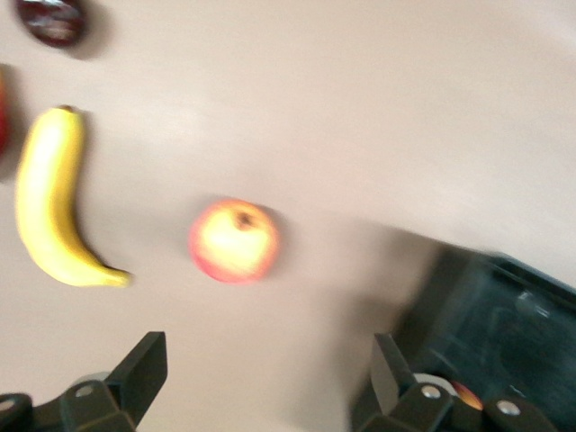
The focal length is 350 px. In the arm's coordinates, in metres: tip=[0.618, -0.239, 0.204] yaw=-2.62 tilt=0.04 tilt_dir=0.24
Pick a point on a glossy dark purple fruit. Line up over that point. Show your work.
Glossy dark purple fruit: pixel (55, 22)
Where the gripper would land: (290, 263)
Offset right in the image ≈ -0.205 m
Offset up in the image ≈ 0.235 m
Image right, in the arm's axes = (cos(yaw), sin(yaw)) = (cos(-2.62), sin(-2.62)) = (-0.867, -0.498)
Image up, in the arm's axes = (-sin(yaw), cos(yaw)) = (0.498, -0.867)
Move = offset right × image right + offset up × image up = -0.205 × (-0.867, -0.498) + 0.235 × (0.498, -0.867) = (0.295, -0.102) m
Target = tip + move = (0.618, -0.239) + (0.295, -0.102) = (0.913, -0.341) m
Length of the move = √(0.295² + (-0.102)²) = 0.312 m
Already lined up (within 0.02 m)? 0.312 ≥ 0.02, so no
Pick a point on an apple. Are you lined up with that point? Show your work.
Apple: pixel (232, 245)
Where the gripper would land: (290, 263)
Offset right in the image ≈ -0.044 m
Offset up in the image ≈ 0.031 m
Image right, in the arm's axes = (cos(yaw), sin(yaw)) = (cos(-2.62), sin(-2.62)) = (-0.867, -0.498)
Image up, in the arm's axes = (-sin(yaw), cos(yaw)) = (0.498, -0.867)
Move = offset right × image right + offset up × image up = -0.044 × (-0.867, -0.498) + 0.031 × (0.498, -0.867) = (0.054, -0.005) m
Target = tip + move = (0.618, -0.239) + (0.054, -0.005) = (0.672, -0.244) m
Length of the move = √(0.054² + (-0.005)²) = 0.054 m
Lined up (within 0.02 m)? 0.054 ≥ 0.02, so no
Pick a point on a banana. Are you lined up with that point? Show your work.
Banana: pixel (50, 159)
Where the gripper would land: (290, 263)
Offset right in the image ≈ -0.230 m
Offset up in the image ≈ 0.113 m
Image right, in the arm's axes = (cos(yaw), sin(yaw)) = (cos(-2.62), sin(-2.62)) = (-0.867, -0.498)
Image up, in the arm's axes = (-sin(yaw), cos(yaw)) = (0.498, -0.867)
Move = offset right × image right + offset up × image up = -0.230 × (-0.867, -0.498) + 0.113 × (0.498, -0.867) = (0.256, 0.017) m
Target = tip + move = (0.618, -0.239) + (0.256, 0.017) = (0.874, -0.222) m
Length of the move = √(0.256² + 0.017²) = 0.257 m
Lined up (within 0.02 m)? 0.257 ≥ 0.02, so no
